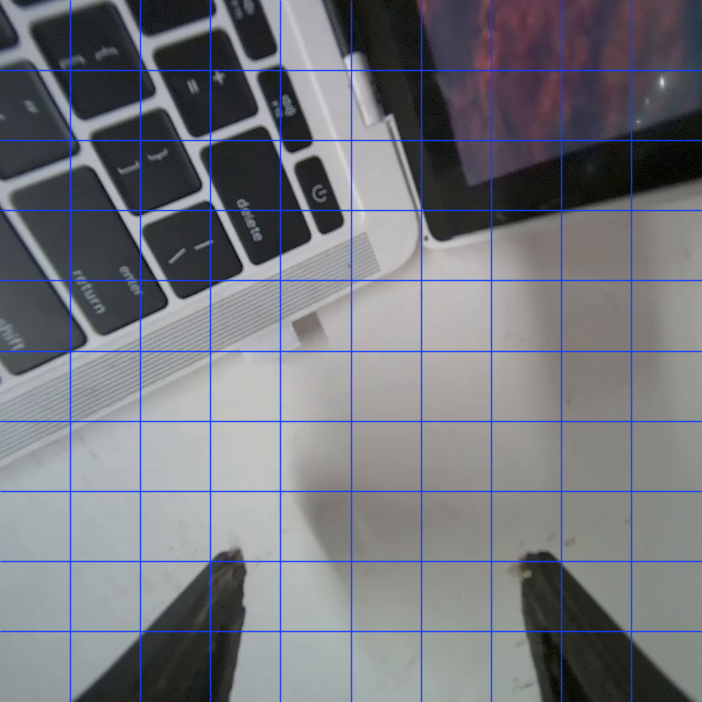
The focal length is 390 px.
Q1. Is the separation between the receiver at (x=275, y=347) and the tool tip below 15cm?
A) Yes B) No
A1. A

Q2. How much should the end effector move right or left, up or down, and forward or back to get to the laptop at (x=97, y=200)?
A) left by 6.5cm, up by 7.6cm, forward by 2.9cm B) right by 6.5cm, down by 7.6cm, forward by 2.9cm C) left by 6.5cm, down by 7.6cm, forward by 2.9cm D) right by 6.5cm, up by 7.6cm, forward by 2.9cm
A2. A

